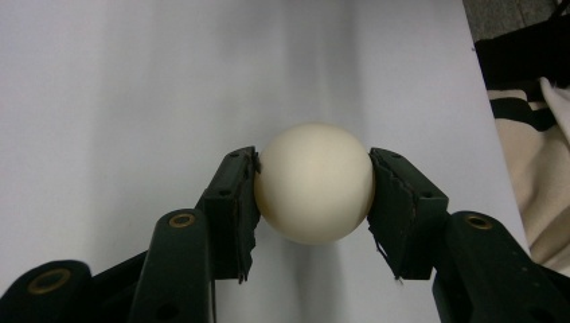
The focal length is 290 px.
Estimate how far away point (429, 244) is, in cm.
6.8
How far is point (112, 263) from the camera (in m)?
0.131
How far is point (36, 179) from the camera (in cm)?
13.9
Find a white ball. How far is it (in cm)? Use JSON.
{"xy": [315, 178], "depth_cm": 7.3}
